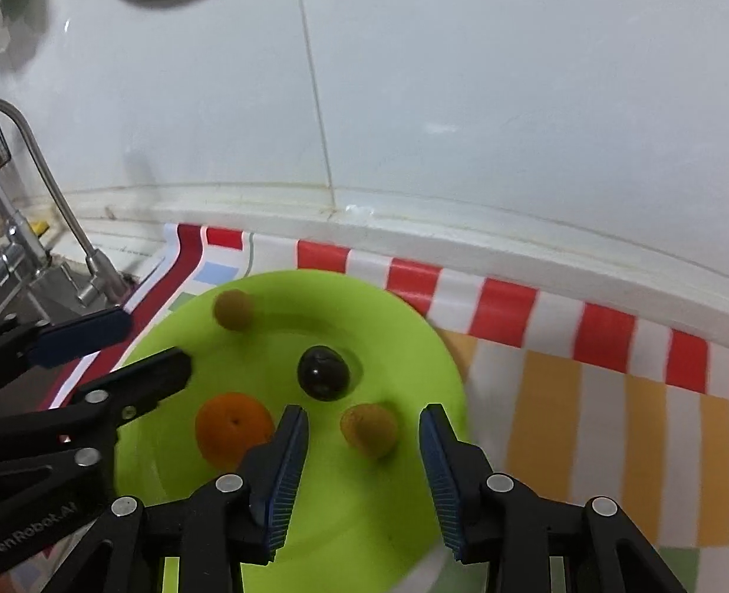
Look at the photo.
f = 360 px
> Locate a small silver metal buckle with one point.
not found
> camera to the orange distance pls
around 0.153 m
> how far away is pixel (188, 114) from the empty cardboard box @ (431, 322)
not in view
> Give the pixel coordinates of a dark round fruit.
(323, 374)
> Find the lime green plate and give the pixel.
(358, 530)
